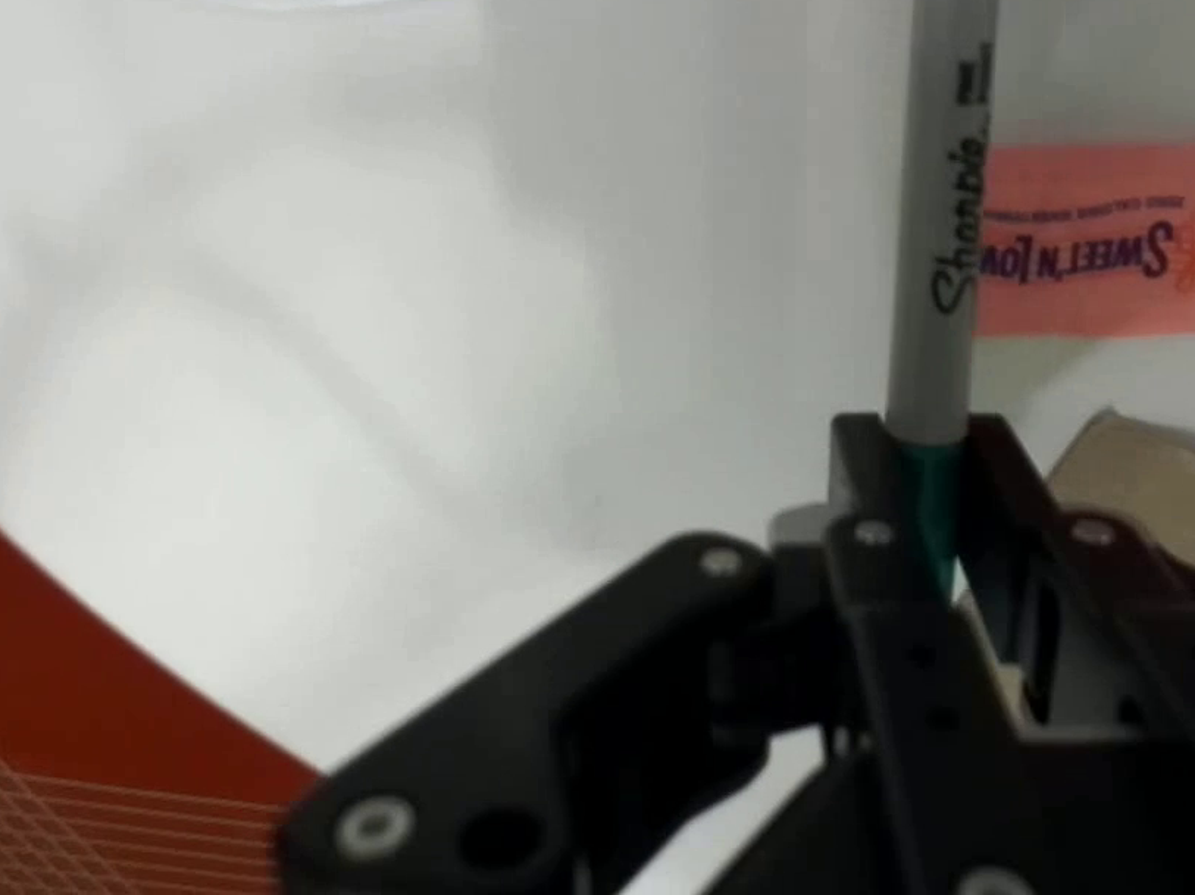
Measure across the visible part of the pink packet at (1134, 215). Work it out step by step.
True size ~ 3.5 cm
Edges: (1133, 143), (1137, 337)
Size in pixels = sqrt((1137 - 1133)**2 + (337 - 143)**2) = 194 px
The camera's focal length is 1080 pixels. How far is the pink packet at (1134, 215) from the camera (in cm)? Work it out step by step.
Depth = focal length * true size / size in pixels = 1080 * 3.5 / 194 = 19.5 cm
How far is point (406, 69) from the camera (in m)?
0.17
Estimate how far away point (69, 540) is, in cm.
20.0
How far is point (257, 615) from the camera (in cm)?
21.0
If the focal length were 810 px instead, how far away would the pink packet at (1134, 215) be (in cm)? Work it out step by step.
Depth = focal length * true size / size in pixels = 810 * 3.5 / 194 = 14.6 cm
